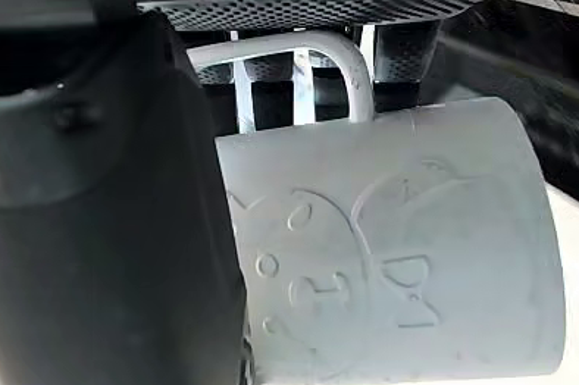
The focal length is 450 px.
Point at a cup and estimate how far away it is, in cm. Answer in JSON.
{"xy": [397, 253], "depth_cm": 9.2}
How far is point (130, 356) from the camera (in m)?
0.057
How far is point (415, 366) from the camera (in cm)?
9.3
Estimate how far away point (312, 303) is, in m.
0.092
